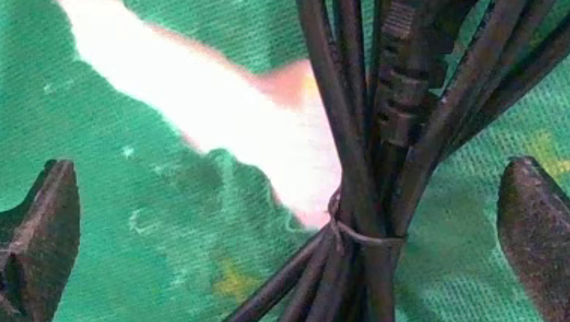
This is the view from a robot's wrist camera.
Q: With the surface at [283, 33] as zero, what's the depth of the surface at [101, 288] (centimeters)? A rough figure will do. Reply in plain English.
A: Behind the surface at [283, 33], at a greater camera distance, sits the surface at [101, 288], by 4 centimetres.
Q: what depth is the surface at [103, 169] at
Report lengths in centimeters. A rough figure will do. Reply in plain English.
A: The distance from the camera to the surface at [103, 169] is 20 centimetres.
Q: I'd like to know the distance between the surface at [283, 33] and the surface at [103, 169]. Report lengths in centimeters. A rough figure will do. Reply in plain English.
A: The actual distance between the surface at [283, 33] and the surface at [103, 169] is close to 7 centimetres.
Q: depth of the surface at [33, 5]
Report lengths in centimeters. A rough figure will do. Reply in plain English.
A: In camera coordinates, the surface at [33, 5] has a depth of 19 centimetres.
